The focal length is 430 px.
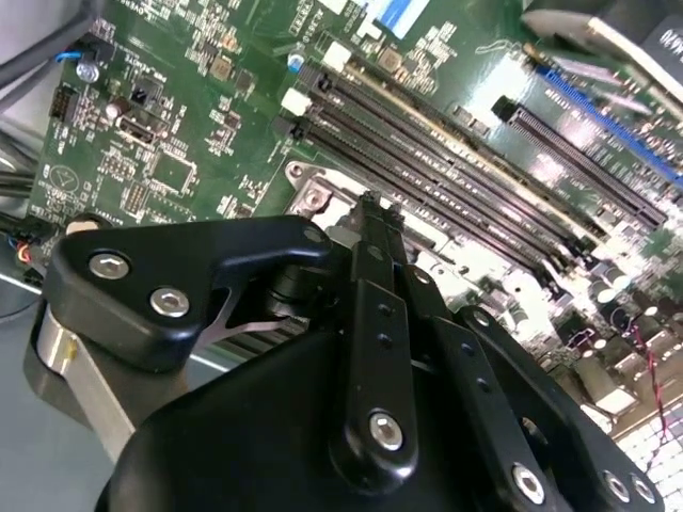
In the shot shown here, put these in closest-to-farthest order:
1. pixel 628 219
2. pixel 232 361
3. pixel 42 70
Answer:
pixel 42 70
pixel 628 219
pixel 232 361

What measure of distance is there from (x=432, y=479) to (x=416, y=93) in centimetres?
14.0

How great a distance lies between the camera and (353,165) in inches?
7.00

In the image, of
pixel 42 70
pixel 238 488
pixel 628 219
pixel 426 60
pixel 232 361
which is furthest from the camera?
pixel 232 361

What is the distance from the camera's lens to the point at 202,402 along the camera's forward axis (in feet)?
0.201

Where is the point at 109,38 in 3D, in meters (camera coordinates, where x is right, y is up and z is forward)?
(-0.085, 0.080, 0.155)

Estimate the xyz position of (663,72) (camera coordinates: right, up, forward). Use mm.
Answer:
(74, 42, 96)

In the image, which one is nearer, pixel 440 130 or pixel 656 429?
pixel 440 130

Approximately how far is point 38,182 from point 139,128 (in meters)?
0.066

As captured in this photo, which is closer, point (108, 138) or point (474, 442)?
point (474, 442)

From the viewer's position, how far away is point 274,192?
0.613 ft

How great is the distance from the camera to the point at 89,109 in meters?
0.169

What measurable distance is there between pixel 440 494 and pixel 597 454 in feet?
0.130

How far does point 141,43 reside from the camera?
156 millimetres

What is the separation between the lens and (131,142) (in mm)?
175

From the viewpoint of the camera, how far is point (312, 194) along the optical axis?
0.180 m

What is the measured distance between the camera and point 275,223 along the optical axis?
11.0cm

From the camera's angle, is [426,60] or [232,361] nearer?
[426,60]

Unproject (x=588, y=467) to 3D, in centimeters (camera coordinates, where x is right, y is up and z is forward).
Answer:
(4.7, -4.0, 7.9)

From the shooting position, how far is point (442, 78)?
16.2 centimetres

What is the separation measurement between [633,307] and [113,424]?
0.787 ft

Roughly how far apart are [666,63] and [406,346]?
0.087m

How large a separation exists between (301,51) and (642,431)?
240mm
